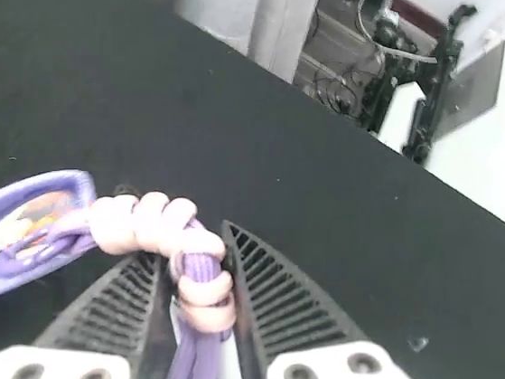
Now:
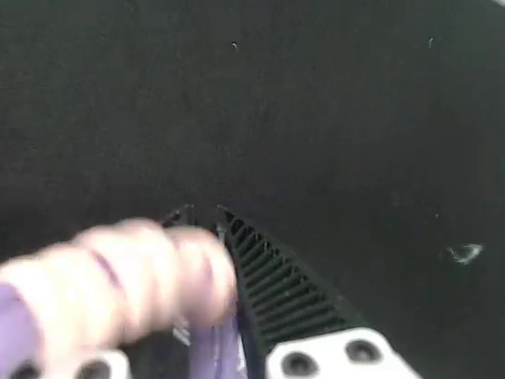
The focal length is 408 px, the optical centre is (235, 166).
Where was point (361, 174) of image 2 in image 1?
[338, 240]
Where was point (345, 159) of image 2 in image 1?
[328, 229]
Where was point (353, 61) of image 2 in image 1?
[335, 169]
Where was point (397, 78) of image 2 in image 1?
[361, 183]
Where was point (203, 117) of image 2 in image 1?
[241, 190]
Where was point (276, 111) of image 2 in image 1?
[287, 193]
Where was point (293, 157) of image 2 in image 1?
[295, 223]
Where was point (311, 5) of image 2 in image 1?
[310, 134]
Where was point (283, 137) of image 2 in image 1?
[290, 210]
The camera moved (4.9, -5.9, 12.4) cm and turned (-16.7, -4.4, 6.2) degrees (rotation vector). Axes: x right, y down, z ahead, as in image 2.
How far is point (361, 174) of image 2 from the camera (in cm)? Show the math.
In image 1: (338, 240)
Lens distortion: small
Without the rotation = (338, 240) rotated by (16.7, 4.4, -6.2) degrees = (373, 107)
Shift in y = 107 - 174 = -67 px
Pixels from centre = 107 - 166 = -59 px
Depth = (focal length * move down - pixels from centre * move ahead) / shift = (408 * (-5.9) - (-59) * 12.4) / (-67) = (-2407.2 - (-731.6)) / (-67) = -1675.6 / (-67) = 25.0 cm
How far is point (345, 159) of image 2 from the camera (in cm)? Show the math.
In image 1: (328, 229)
Lens distortion: small
Without the rotation = (328, 229) rotated by (16.7, 4.4, -6.2) degrees = (362, 97)
Shift in y = 97 - 159 = -62 px
Pixels from centre = 97 - 166 = -69 px
Depth = (focal length * move down - pixels from centre * move ahead) / shift = (408 * (-5.9) - (-69) * 12.4) / (-62) = (-2407.2 - (-855.6)) / (-62) = -1551.6 / (-62) = 25.0 cm
